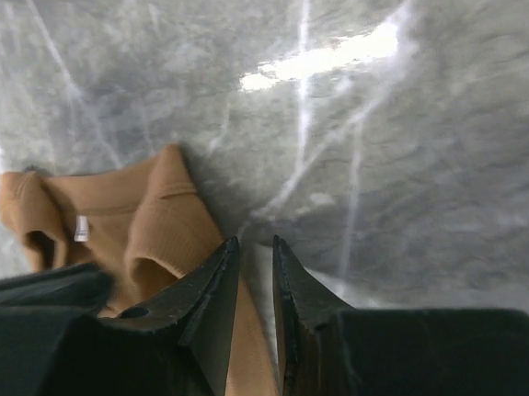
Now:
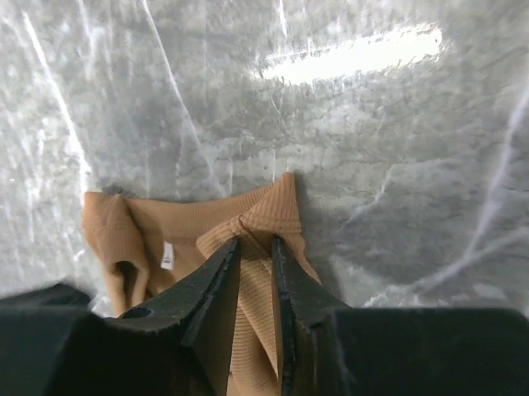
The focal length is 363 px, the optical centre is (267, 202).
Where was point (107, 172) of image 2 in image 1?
[17, 151]
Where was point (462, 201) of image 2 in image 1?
[284, 117]
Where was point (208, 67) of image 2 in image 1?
[77, 28]
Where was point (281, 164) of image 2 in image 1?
[149, 112]
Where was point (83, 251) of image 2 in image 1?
[11, 239]
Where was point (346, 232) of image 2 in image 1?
[209, 167]
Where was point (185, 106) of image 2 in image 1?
[66, 69]
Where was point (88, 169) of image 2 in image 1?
[1, 151]
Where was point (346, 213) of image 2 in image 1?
[205, 148]
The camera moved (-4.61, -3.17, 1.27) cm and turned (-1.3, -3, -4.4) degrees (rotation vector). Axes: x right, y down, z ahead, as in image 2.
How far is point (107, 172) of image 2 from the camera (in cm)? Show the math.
Match in image 1: (17, 151)
Lens distortion: small
Without the rotation = (17, 151) rotated by (1.3, 3, 4.4) degrees = (48, 127)
Shift in x = 48 - 107 = -59 px
Pixels from centre = 48 - 267 = -219 px
Depth = (focal length × move right - pixels from centre × move ahead) / shift = (363 × (-4.61) - (-219) × 1.27) / (-59) = (-1673.43 - (-278.13)) / (-59) = -1395.3 / (-59) = 23.6 cm
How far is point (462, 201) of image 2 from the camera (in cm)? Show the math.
Match in image 1: (284, 117)
Lens distortion: small
Without the rotation = (284, 117) rotated by (1.3, 3, 4.4) degrees = (310, 110)
Shift in x = 310 - 462 = -152 px
Pixels from centre = 310 - 267 = 43 px
Depth = (focal length × move right - pixels from centre × move ahead) / shift = (363 × (-4.61) - 43 × 1.27) / (-152) = (-1673.43 - 54.61) / (-152) = -1728.04 / (-152) = 11.4 cm
